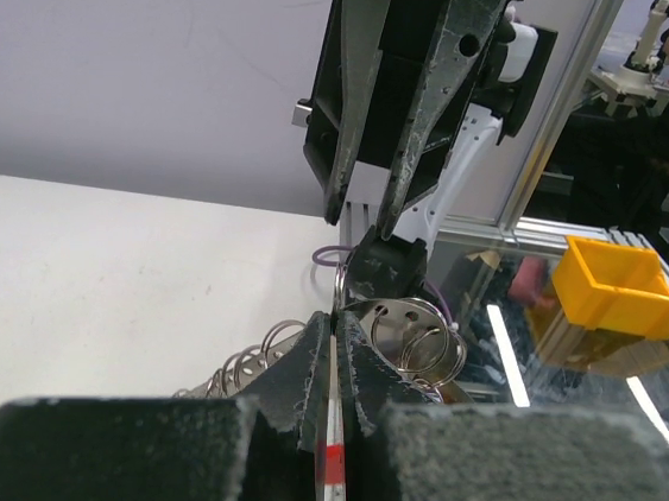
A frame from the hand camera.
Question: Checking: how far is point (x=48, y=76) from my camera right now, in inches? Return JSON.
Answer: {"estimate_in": 27.3}

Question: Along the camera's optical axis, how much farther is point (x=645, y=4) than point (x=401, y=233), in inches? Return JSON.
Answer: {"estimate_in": 51.9}

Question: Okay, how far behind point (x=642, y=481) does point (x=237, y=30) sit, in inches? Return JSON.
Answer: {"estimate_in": 24.2}

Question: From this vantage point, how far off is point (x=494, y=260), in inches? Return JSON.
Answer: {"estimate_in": 29.5}

